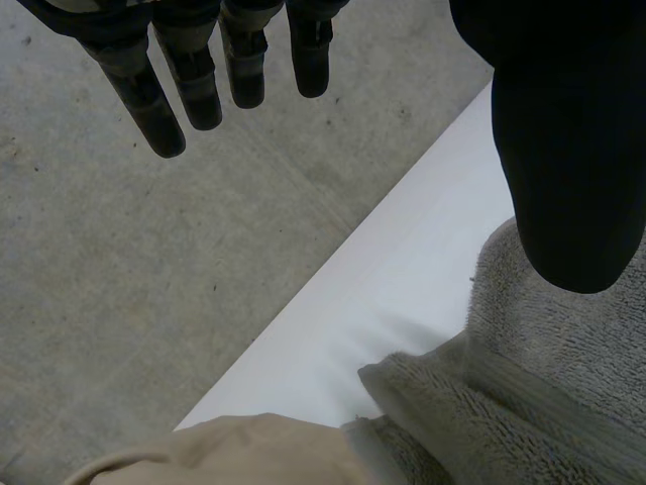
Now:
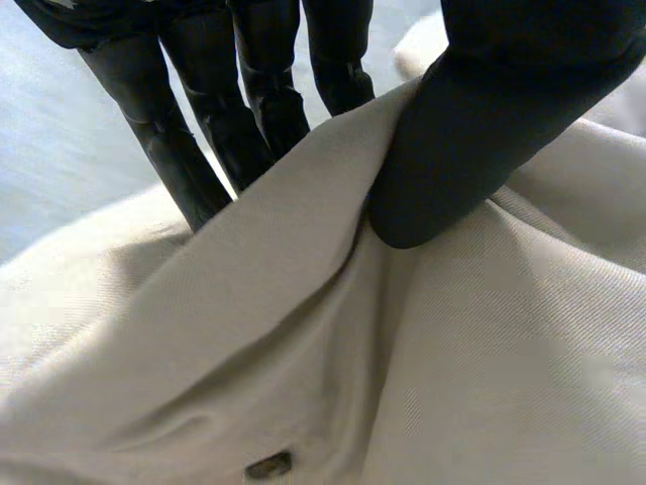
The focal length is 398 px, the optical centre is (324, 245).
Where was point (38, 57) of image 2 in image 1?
out of view
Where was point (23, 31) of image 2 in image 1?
out of view
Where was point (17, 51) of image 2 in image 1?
out of view
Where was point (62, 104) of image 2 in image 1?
out of view
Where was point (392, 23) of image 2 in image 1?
out of view
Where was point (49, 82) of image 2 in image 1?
out of view
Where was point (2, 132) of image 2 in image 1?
out of view
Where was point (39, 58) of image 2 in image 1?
out of view
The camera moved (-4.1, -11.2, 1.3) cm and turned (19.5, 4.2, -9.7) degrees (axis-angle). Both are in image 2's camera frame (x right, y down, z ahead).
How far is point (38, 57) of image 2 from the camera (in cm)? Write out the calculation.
Same point in image 1: out of view, so can't triangulate
Depth ≈ 54.8 cm
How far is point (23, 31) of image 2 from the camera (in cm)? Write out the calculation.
Same point in image 1: out of view, so can't triangulate
Depth ≈ 54.6 cm
